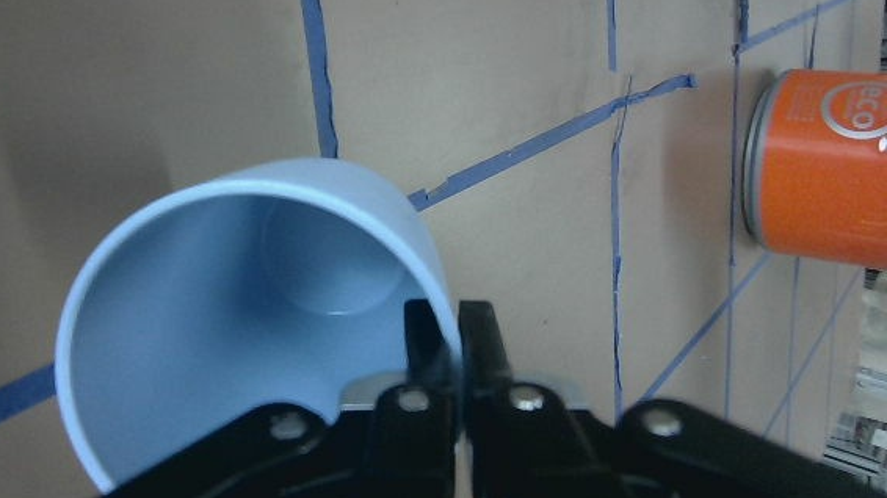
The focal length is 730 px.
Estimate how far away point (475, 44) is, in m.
0.348
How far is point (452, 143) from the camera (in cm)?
34.5
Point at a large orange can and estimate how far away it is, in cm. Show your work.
Position in the image: (815, 147)
Edge pixels: (814, 71), (814, 256)
Span in the image = 256 - 71 = 185 px
True span ≈ 17.0 cm
Distance from the camera = focal length * true span / span in the image = 730 * 17.0 / 185 = 67.1 cm
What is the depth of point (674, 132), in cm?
54.8
